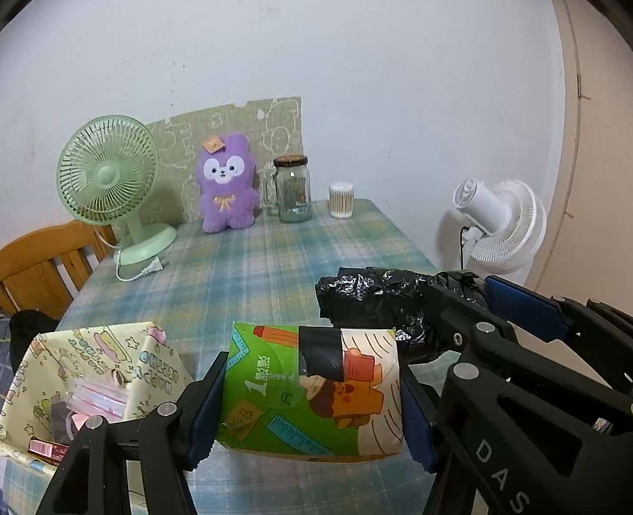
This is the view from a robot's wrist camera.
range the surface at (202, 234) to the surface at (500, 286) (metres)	0.581
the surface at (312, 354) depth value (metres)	0.099
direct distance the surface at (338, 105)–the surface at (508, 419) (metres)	0.678
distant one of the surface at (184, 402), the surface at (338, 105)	surface at (338, 105)
